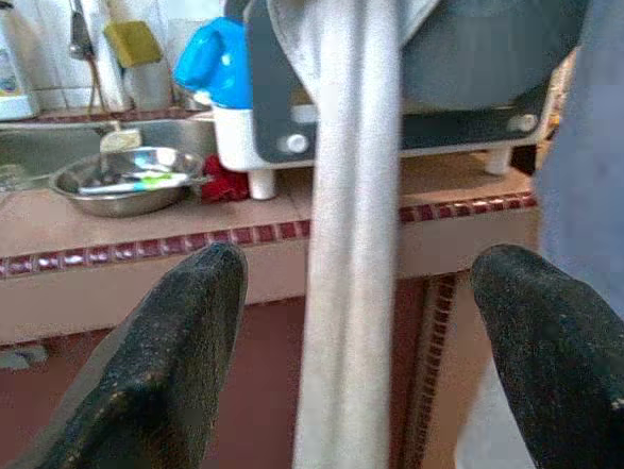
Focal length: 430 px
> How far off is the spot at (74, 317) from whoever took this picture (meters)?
It's 0.367 m away.
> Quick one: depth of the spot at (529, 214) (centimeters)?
Approximately 41.7 cm.
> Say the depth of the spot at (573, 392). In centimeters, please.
Its depth is about 6.3 cm.
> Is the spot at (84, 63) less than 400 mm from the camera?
no
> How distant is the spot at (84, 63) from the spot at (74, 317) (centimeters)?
My estimate is 60.2 cm.
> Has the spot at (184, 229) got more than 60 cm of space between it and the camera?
no
